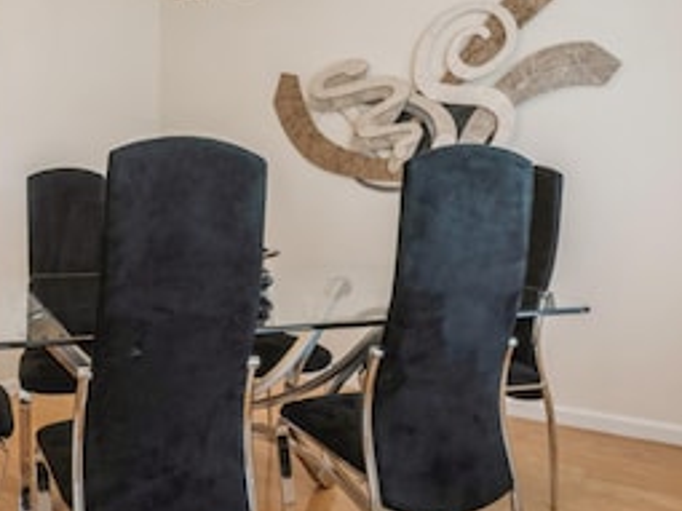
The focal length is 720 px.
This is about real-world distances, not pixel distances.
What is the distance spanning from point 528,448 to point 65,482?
2290 millimetres

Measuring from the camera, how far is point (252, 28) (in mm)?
4141

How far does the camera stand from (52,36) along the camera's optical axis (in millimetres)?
3658

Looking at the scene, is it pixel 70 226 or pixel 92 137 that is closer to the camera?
pixel 70 226

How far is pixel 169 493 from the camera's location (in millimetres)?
1445

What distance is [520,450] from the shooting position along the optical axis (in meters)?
3.25

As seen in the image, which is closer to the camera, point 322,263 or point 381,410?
point 381,410

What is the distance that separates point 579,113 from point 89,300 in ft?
7.86

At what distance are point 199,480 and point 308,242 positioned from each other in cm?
265

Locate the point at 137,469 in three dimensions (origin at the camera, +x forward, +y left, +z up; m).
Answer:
(1.41, 0.42, -0.43)

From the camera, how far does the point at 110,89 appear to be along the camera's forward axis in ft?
13.4

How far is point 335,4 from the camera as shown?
392 centimetres

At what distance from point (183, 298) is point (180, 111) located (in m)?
3.28

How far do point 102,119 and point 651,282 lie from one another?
9.57 ft

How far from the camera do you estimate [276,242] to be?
4.21m

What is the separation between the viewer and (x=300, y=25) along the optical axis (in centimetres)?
402

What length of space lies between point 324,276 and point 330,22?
174 cm

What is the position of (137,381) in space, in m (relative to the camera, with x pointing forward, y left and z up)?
(1.36, 0.41, -0.25)

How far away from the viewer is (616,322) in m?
3.49

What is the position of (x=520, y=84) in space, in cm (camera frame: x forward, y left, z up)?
(351, -78, 80)

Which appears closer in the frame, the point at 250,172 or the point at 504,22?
the point at 250,172

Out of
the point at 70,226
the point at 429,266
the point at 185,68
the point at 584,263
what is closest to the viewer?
the point at 429,266

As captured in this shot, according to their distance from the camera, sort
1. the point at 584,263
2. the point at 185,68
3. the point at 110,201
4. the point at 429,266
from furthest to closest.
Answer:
1. the point at 185,68
2. the point at 584,263
3. the point at 429,266
4. the point at 110,201
